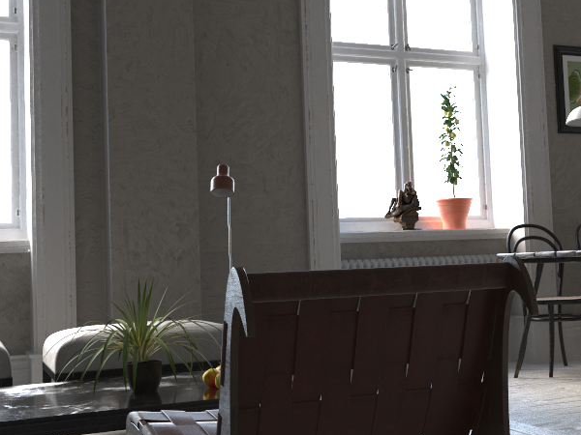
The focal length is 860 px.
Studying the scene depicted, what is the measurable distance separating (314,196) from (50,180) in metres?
1.48

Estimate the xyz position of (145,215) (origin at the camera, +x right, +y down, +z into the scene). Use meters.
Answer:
(-0.76, -0.01, 4.55)

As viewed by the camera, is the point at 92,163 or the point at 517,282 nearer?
the point at 517,282

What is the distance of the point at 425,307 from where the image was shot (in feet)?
4.71

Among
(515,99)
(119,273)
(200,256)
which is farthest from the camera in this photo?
(515,99)

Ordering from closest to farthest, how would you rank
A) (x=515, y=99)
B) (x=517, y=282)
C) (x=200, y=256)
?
1. (x=517, y=282)
2. (x=200, y=256)
3. (x=515, y=99)

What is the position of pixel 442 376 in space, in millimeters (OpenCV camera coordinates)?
(265, 279, 1490)

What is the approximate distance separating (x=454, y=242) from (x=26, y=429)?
365cm

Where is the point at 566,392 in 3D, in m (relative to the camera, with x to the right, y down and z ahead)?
(1.41, 0.90, 4.32)

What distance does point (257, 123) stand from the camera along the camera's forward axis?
5.01 meters

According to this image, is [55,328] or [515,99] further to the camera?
[515,99]

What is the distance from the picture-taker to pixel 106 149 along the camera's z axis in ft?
15.0

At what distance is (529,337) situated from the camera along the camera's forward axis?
557 centimetres

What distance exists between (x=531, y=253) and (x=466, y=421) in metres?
3.33

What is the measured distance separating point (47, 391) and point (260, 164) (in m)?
2.18

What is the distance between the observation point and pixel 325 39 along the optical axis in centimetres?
517

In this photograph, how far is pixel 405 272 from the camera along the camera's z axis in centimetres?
136

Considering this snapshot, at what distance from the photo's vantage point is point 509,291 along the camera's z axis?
4.72ft

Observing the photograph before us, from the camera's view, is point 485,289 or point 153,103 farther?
point 153,103

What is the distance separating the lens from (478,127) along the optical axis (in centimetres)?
601

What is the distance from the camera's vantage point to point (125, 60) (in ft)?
15.0

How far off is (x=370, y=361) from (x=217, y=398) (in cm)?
146

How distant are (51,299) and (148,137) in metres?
0.97
